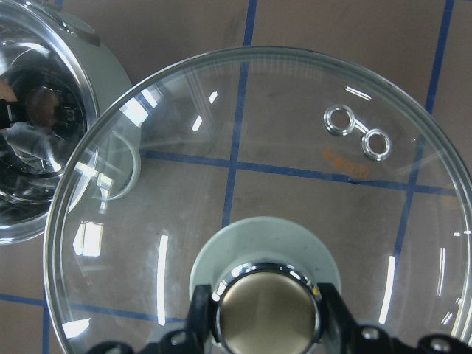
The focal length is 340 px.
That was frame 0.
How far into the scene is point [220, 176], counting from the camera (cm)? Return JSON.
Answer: {"result_cm": 43.8}
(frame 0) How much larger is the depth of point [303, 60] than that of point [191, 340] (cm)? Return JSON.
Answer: {"result_cm": 8.3}
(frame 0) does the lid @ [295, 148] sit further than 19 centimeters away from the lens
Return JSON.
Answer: {"result": true}
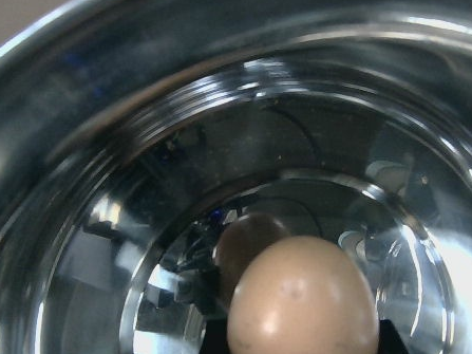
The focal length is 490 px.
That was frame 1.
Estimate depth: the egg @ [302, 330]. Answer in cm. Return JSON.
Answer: {"result_cm": 12.4}
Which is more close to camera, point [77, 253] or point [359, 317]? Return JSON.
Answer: {"result": "point [359, 317]"}
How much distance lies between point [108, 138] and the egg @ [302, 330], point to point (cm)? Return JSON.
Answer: {"result_cm": 8.1}
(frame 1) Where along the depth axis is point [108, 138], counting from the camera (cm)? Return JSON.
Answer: {"result_cm": 15.2}
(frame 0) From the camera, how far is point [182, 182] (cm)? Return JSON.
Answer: {"result_cm": 42.3}
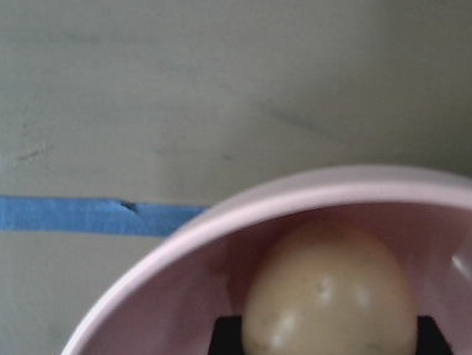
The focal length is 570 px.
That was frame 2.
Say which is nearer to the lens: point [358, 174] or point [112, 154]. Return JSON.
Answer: {"result": "point [358, 174]"}
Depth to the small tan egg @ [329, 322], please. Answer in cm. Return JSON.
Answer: {"result_cm": 12.2}
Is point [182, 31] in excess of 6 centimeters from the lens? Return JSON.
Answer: {"result": true}
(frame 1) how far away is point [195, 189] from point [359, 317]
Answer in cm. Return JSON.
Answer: {"result_cm": 8.1}
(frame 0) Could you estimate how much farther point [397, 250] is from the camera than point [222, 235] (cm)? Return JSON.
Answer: {"result_cm": 28.0}
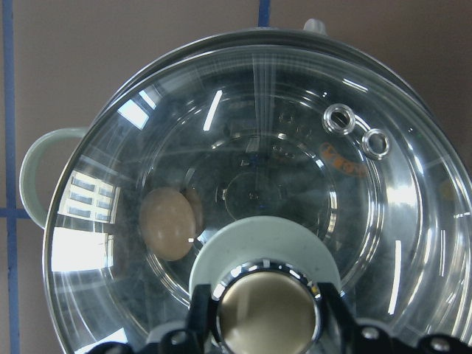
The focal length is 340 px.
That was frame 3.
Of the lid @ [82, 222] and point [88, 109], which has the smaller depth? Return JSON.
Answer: {"result": "lid @ [82, 222]"}
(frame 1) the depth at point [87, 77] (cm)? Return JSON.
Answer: {"result_cm": 9.9}
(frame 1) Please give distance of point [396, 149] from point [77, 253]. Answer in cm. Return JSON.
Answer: {"result_cm": 12.2}
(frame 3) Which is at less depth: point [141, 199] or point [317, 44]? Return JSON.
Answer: {"result": "point [317, 44]"}
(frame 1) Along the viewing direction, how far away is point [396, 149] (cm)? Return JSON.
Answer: {"result_cm": 18.4}
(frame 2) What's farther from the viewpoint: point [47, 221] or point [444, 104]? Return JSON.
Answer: {"result": "point [47, 221]"}
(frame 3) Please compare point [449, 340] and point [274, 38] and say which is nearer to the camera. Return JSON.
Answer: {"result": "point [449, 340]"}
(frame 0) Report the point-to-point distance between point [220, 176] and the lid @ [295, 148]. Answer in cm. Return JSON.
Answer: {"result_cm": 11.0}
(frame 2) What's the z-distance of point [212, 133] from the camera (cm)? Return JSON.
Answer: {"result_cm": 14.8}
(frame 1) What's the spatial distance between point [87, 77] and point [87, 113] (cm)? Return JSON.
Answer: {"result_cm": 0.8}
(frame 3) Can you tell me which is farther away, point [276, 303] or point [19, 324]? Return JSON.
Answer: {"result": "point [19, 324]"}
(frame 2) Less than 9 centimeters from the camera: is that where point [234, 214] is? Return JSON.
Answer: {"result": false}
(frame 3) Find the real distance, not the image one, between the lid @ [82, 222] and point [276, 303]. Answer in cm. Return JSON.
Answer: {"result_cm": 13.8}
